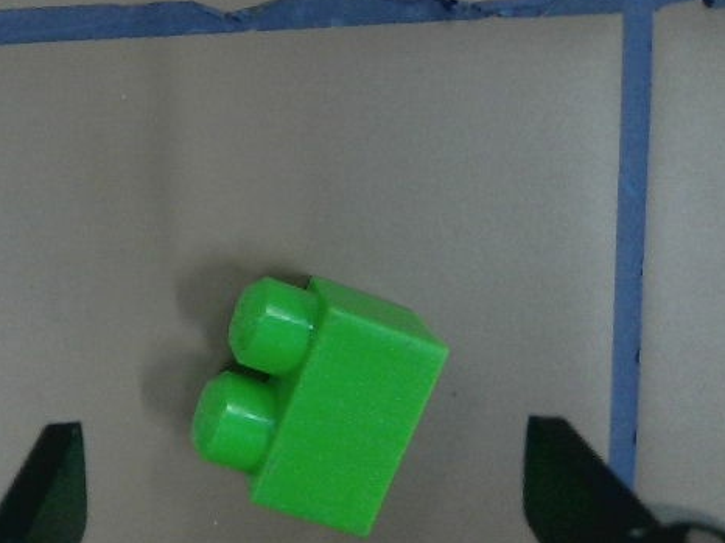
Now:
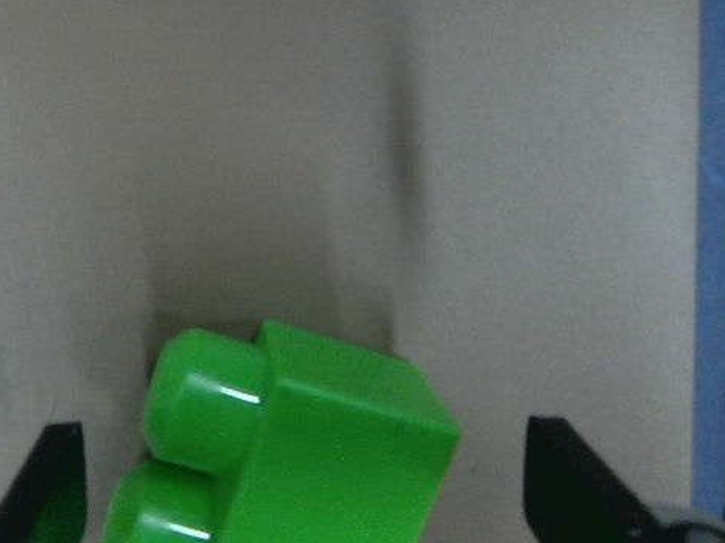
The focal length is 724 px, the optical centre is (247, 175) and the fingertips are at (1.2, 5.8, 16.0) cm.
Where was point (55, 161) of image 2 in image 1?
[174, 158]
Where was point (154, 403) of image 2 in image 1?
[241, 324]
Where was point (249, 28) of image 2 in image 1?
[314, 73]
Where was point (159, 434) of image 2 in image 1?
[242, 346]
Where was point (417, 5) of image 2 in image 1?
[428, 63]
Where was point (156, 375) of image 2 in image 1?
[240, 306]
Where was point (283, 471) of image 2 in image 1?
[328, 375]
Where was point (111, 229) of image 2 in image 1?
[209, 205]
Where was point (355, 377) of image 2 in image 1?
[379, 316]
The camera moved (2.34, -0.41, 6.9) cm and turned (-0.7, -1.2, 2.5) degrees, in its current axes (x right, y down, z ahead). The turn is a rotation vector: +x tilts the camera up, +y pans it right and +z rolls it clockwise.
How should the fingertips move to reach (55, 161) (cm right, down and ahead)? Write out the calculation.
Match in image 1: (174, 158)
Lens distortion: small
Without the rotation = (174, 158) rotated by (0.7, 1.2, -2.5) degrees = (188, 152)
Parallax in x = 188 - 55 = 133 px
Pixels from centre = 188 - 247 = -59 px
Depth = (focal length × move right - pixels from centre × move ahead) / parallax = (724 × 2.34 - (-59) × 6.9) / 133 = (1694.16 - (-407.1)) / 133 = 2101.26 / 133 = 15.8 cm
Right of the camera = (x - centre x) × depth / focal length = (55 - 247) × 15.8 / 724 = -4.2 cm
Down from the camera = (y - centre y) × depth / focal length = (161 - 175) × 15.8 / 724 = -0.3 cm
Offset = (right, down, depth) - fingertips = (-4.2, -0.3, 15.8) - (1.2, 5.8, 16.0) = (-5.4, -6.1, -0.2) cm
Between the fingers? no
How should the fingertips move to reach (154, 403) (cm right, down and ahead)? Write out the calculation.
Match in image 1: (241, 324)
Lens distortion: small
Without the rotation = (241, 324) rotated by (0.7, 1.2, -2.5) degrees = (262, 315)
Parallax in x = 262 - 154 = 108 px
Pixels from centre = 262 - 247 = 15 px
Depth = (focal length × move right - pixels from centre × move ahead) / parallax = (724 × 2.34 - 15 × 6.9) / 108 = (1694.16 - 103.5) / 108 = 1590.66 / 108 = 14.7 cm
Right of the camera = (x - centre x) × depth / focal length = (154 - 247) × 14.7 / 724 = -1.9 cm
Down from the camera = (y - centre y) × depth / focal length = (403 - 175) × 14.7 / 724 = 4.6 cm
Offset = (right, down, depth) - fingertips = (-1.9, 4.6, 14.7) - (1.2, 5.8, 16.0) = (-3.1, -1.2, -1.3) cm
Between the fingers? maybe
